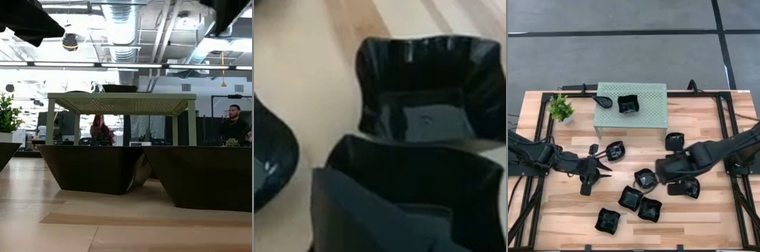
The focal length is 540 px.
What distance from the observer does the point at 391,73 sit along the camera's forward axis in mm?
365

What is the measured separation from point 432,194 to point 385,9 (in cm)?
18.2

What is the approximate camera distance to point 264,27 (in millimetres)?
419

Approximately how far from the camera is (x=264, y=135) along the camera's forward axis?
317 mm

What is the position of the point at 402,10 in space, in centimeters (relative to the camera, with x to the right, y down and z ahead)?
(1.6, -9.1, 43.8)

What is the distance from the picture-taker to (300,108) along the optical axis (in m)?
0.36

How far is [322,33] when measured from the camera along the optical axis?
415 millimetres

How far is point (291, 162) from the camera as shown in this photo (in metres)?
0.30

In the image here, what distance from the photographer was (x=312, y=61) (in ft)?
1.30

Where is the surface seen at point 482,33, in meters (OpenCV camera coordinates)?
(0.071, -0.068, 0.425)

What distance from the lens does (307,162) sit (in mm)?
334

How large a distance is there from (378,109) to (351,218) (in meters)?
0.28

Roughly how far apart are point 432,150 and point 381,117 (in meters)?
0.06

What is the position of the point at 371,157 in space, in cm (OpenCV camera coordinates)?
(-0.6, 1.7, 30.5)

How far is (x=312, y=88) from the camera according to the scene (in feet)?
1.24
